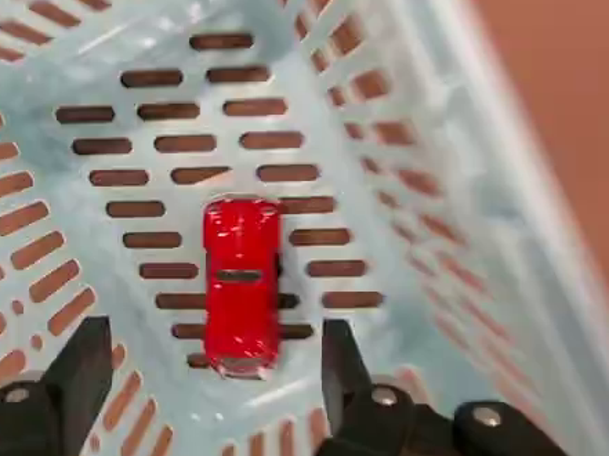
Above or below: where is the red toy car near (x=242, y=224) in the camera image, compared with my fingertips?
Above.

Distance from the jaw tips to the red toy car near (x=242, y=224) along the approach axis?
Around 15.1 centimeters.

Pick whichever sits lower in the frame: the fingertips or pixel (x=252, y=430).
Pixel (x=252, y=430).

